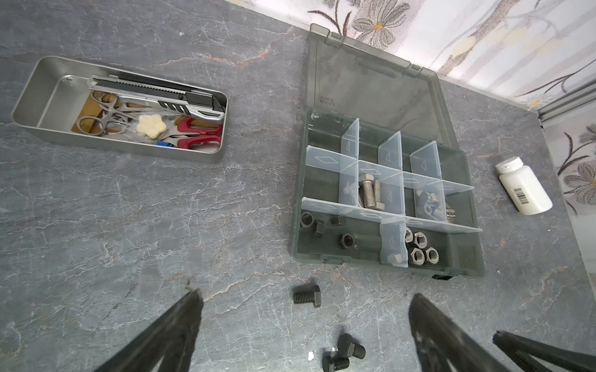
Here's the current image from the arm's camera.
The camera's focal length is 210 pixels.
Q: With respect to the star, does a leftward slide of the gripper in the camera image move it toward it or away from it?
A: toward it
B: away from it
A: A: toward it
Q: Which way, left or right, should you tell someone standing behind the camera and facing the same way to turn so the star is straight ahead?
A: left
B: right
A: A: left
Q: Moving the box at [458, 254] away from the photo's centre by pushing: which side is the pusher on, left or right?
A: right
B: left
A: B: left
